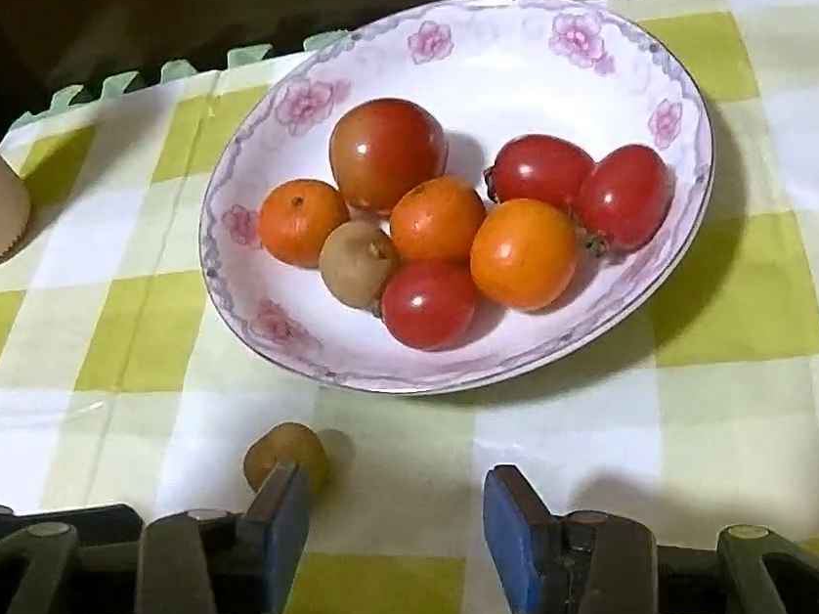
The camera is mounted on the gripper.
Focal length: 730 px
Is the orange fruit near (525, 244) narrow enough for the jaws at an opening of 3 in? yes
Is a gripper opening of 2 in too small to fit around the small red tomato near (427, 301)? no
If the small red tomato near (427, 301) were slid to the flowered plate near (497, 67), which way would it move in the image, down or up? up
